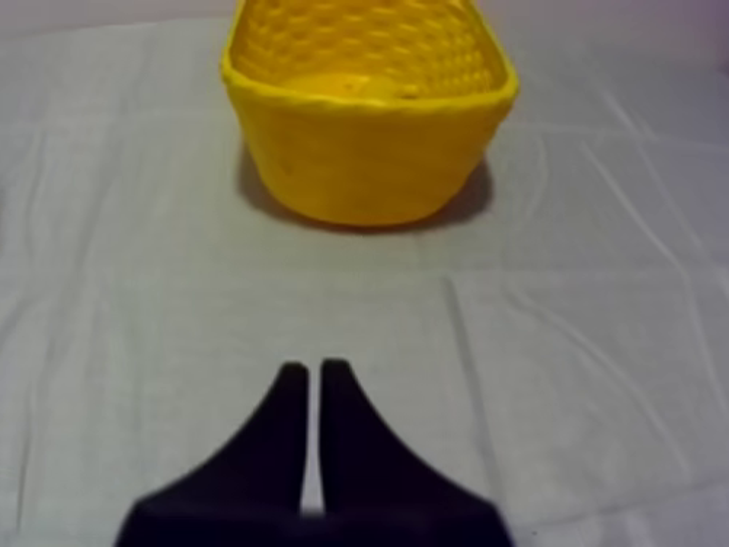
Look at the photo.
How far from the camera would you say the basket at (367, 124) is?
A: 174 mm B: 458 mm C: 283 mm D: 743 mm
C
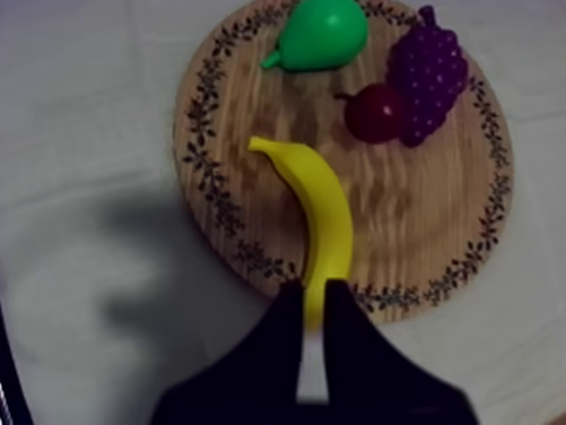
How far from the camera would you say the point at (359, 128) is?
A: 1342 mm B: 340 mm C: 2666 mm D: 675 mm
B
